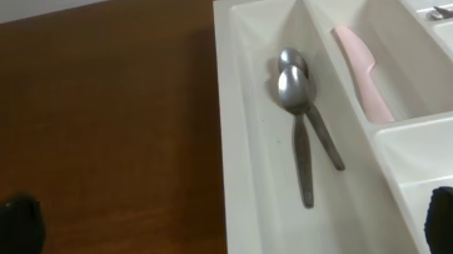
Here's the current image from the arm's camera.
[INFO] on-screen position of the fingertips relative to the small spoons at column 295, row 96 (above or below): below
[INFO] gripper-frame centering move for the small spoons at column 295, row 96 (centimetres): right by 4.9 and down by 10.3
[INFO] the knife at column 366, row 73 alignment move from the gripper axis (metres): right by 0.116 and down by 0.095
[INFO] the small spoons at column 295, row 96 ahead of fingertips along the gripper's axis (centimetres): 23.0
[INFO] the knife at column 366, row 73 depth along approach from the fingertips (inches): 10.2
